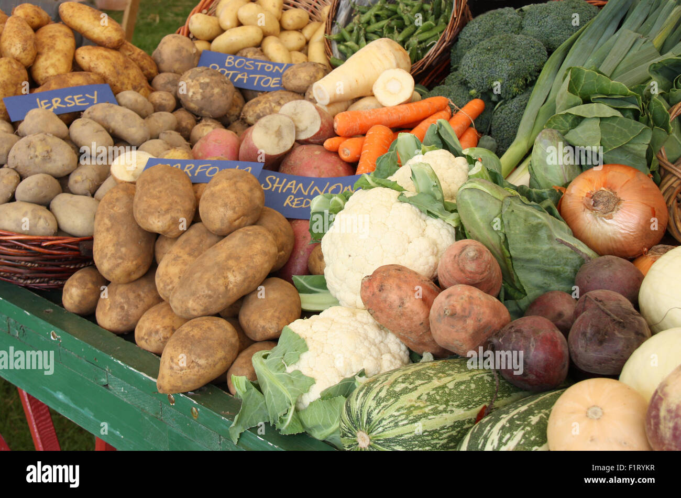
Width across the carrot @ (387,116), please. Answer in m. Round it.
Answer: Maybe 0.03 meters.
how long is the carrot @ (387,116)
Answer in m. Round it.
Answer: Looks like 0.19 meters.
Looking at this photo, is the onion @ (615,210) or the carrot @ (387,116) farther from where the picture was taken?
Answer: The carrot is deeper.
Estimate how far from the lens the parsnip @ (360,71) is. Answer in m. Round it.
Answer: The parsnip @ (360,71) sits about 1.28 meters away.
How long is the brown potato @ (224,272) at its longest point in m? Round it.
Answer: around 0.14 meters
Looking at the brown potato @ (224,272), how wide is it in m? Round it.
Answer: About 0.07 meters, judging by the image.
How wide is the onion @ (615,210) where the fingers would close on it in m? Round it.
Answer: Looks like 0.12 meters.
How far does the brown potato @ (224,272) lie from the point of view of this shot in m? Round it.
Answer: It's about 0.85 meters away.
